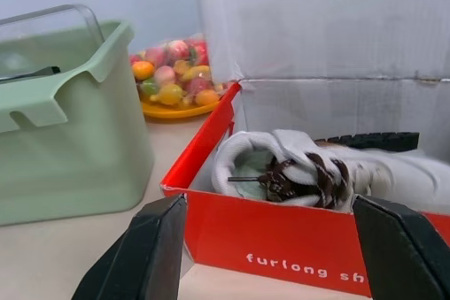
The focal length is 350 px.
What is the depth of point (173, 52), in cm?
47.8
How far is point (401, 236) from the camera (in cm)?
7.3
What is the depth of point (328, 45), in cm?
27.5
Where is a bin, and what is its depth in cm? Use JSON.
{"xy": [39, 143], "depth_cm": 26.3}
